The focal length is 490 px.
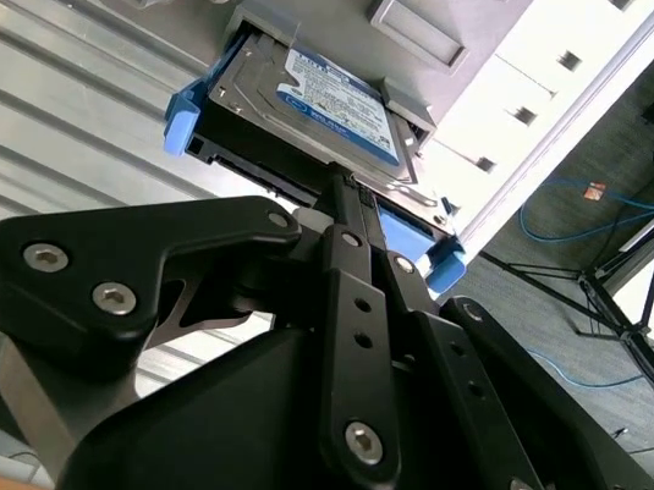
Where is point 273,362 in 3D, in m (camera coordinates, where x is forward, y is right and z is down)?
(0.079, -0.009, 0.019)

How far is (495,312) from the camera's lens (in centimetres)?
147.0

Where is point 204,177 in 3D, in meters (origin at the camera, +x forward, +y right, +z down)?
(0.337, -0.086, -0.047)

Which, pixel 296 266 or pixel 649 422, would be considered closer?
pixel 296 266

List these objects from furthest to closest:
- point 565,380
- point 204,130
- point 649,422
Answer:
point 649,422
point 565,380
point 204,130

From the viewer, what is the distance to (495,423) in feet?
0.258

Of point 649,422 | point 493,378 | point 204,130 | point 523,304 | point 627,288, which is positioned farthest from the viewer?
point 649,422

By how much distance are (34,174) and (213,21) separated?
0.173 m

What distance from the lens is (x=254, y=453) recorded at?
2.47 inches

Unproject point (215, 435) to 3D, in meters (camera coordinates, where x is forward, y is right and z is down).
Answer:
(0.062, -0.014, 0.025)

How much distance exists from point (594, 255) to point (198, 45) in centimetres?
135.9

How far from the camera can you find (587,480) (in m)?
0.081

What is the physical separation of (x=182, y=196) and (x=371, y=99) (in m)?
0.160

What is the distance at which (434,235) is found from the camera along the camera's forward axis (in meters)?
0.180

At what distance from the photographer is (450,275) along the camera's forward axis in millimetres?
179

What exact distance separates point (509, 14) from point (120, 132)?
9.92 inches

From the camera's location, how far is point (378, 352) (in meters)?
0.084

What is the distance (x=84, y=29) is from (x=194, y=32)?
0.068 meters

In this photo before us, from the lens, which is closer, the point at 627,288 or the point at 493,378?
the point at 493,378

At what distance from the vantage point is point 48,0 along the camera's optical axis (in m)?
0.274

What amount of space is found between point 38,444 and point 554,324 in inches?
63.27

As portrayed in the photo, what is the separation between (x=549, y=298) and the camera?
1.432 meters
